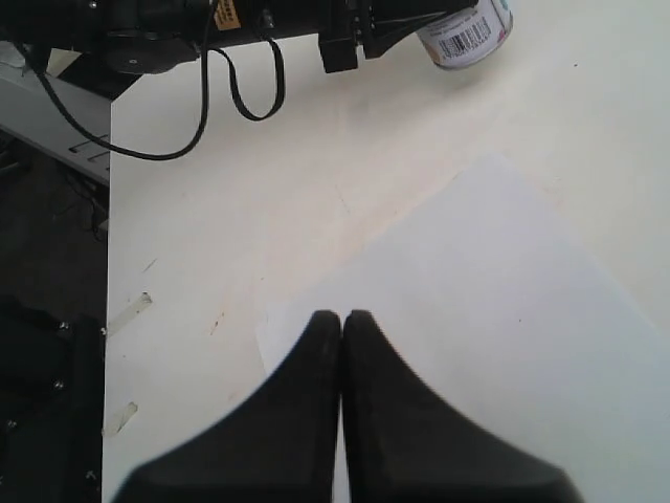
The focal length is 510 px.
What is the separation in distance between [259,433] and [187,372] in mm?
398

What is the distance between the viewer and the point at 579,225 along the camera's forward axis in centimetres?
30.4

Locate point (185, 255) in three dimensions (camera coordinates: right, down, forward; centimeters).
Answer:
(-15.1, 2.5, 52.5)

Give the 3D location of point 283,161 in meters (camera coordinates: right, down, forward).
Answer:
(-0.051, -0.068, 0.510)

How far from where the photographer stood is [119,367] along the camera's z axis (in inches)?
19.50

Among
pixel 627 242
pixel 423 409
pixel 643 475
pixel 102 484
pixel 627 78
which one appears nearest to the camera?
pixel 423 409

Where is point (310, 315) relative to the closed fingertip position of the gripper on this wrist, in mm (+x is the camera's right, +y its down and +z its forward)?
(-20, 31, 267)

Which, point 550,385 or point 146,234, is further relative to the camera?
point 146,234

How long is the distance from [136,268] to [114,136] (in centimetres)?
31.4

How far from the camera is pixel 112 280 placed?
0.58 metres

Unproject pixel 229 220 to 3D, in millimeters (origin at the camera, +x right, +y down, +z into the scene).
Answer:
(-104, -10, 513)

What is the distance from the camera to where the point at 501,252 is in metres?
0.32

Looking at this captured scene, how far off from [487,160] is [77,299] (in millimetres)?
2317

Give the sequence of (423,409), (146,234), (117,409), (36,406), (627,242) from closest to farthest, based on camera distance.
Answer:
(423,409)
(627,242)
(117,409)
(36,406)
(146,234)

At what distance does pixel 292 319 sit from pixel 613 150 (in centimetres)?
24.7

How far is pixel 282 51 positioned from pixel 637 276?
18.68 inches

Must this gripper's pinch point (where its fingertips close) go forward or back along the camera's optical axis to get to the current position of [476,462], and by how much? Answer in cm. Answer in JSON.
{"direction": "back", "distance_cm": 6.2}

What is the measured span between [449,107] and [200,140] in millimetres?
331

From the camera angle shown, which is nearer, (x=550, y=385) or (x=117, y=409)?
(x=550, y=385)

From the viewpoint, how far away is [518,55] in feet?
1.32

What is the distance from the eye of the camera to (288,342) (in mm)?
386

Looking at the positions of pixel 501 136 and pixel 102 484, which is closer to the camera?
pixel 501 136

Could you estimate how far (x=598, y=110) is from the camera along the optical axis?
0.34 metres

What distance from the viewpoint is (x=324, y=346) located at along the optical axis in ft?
0.32

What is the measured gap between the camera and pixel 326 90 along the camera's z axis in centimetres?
52.8

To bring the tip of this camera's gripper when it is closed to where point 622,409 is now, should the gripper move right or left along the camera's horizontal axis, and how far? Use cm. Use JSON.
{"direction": "right", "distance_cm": 13.4}

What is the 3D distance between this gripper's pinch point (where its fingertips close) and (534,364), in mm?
194
